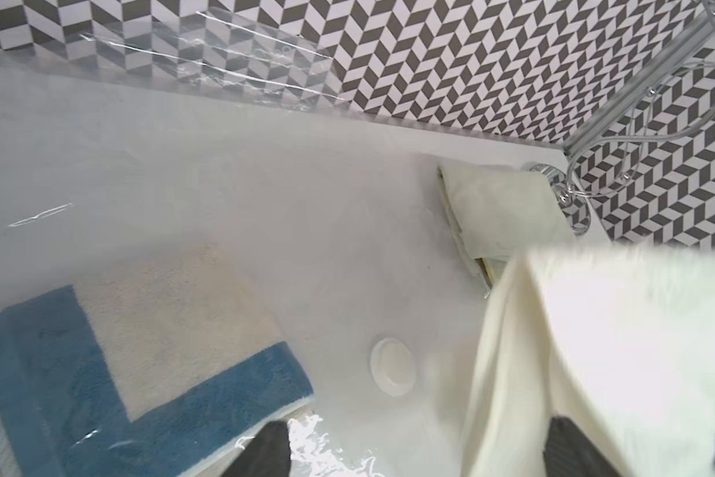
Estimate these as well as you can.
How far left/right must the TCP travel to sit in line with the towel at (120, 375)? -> 198 millimeters left.
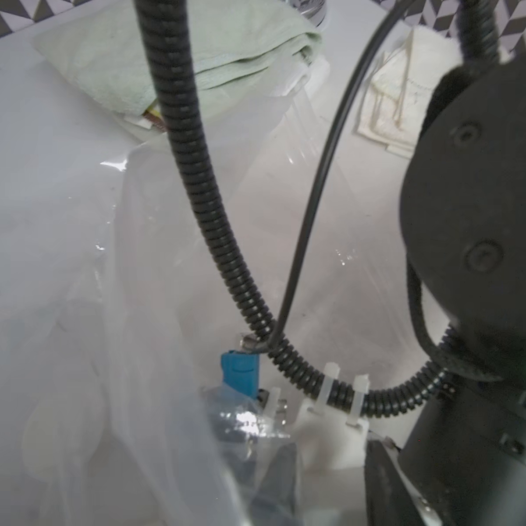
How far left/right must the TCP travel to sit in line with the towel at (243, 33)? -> 54 millimeters left.
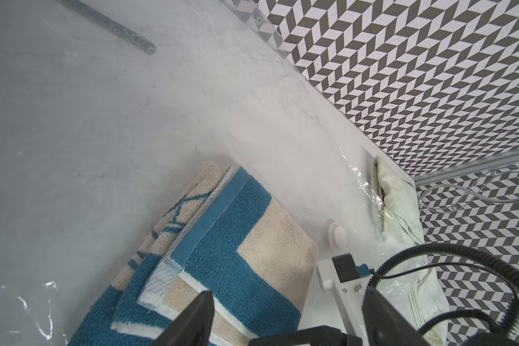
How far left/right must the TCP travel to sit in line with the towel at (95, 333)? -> 133 millimeters left.
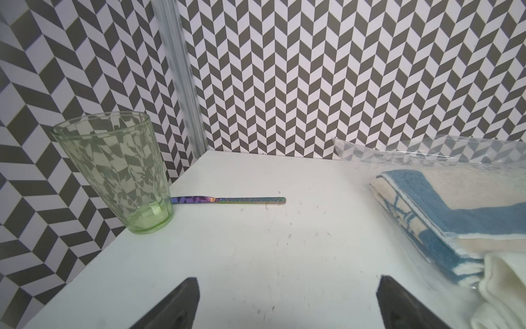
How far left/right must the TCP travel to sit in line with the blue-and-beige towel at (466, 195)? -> 335 millimeters right.
